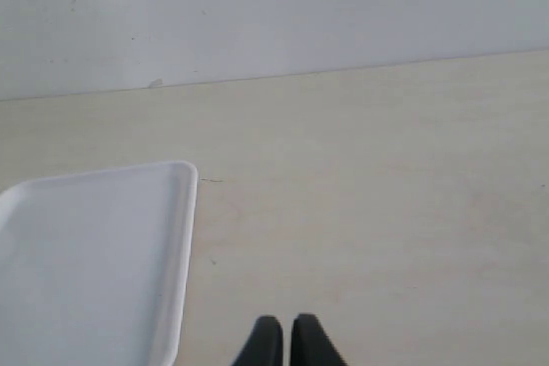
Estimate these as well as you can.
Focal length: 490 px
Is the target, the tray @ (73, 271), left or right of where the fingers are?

Left, I think.

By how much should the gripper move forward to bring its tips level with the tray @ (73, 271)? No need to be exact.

256 mm or so.

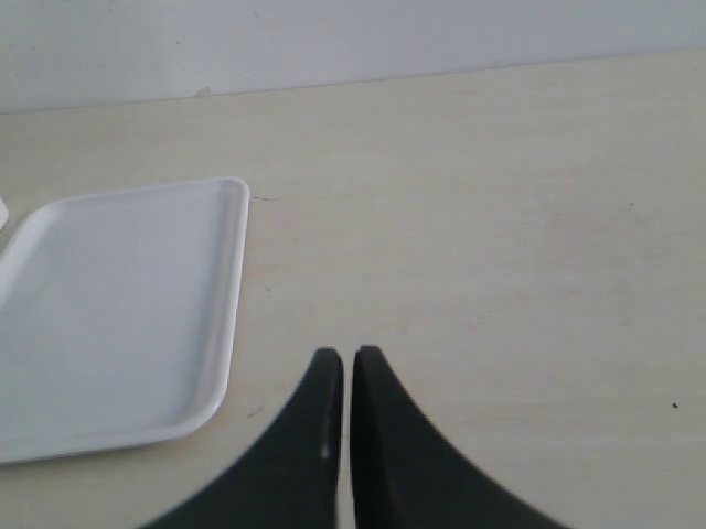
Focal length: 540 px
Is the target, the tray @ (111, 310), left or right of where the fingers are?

Left, I think.

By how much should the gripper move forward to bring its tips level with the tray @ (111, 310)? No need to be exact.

245 mm or so.

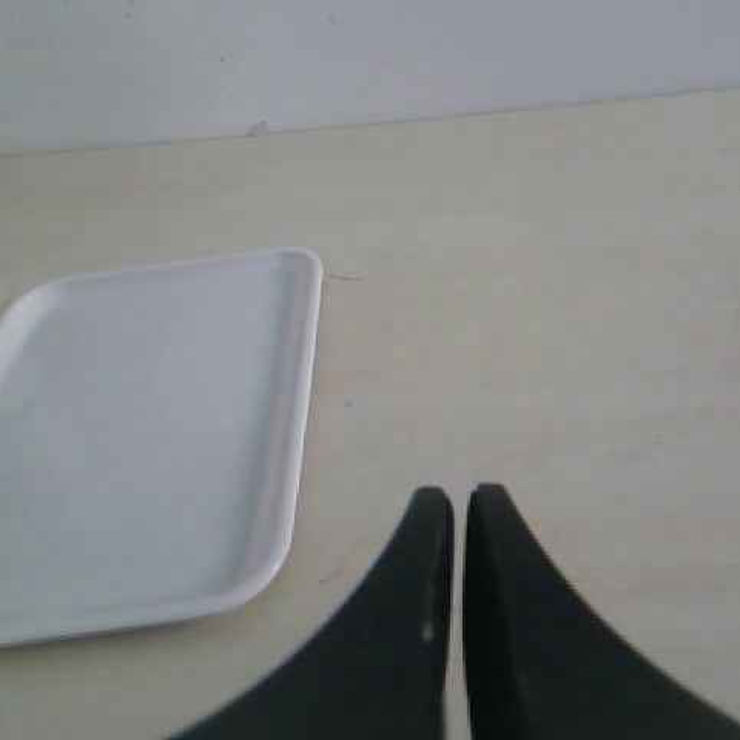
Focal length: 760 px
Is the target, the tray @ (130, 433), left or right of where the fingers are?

Left, I think.

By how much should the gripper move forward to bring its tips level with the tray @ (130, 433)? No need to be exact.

246 mm or so.

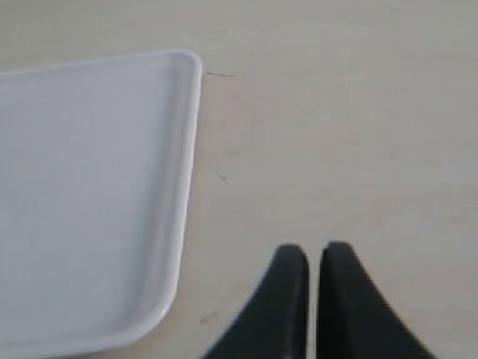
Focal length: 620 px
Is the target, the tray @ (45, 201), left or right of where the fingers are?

Left, I think.

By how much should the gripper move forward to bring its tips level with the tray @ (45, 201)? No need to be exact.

245 mm or so.

